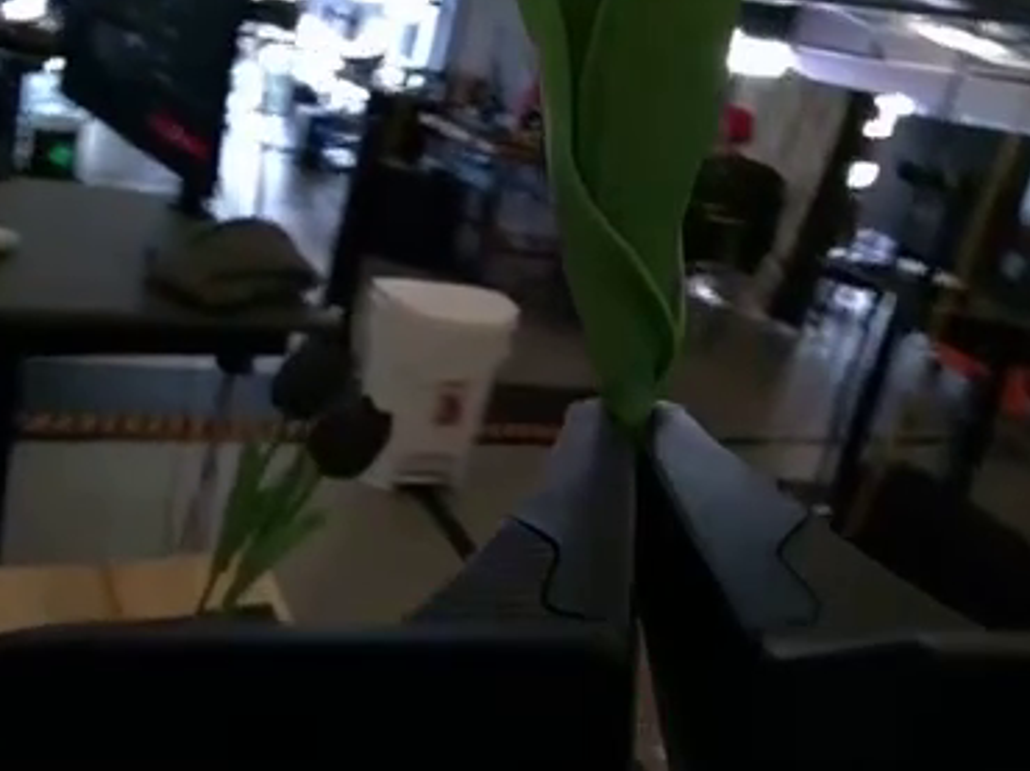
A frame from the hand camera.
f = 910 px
Teleop here, how wide is the black tulip at 352,432 so I can set the jaws? (Unit: m) Return JSON.
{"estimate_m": 0.04}
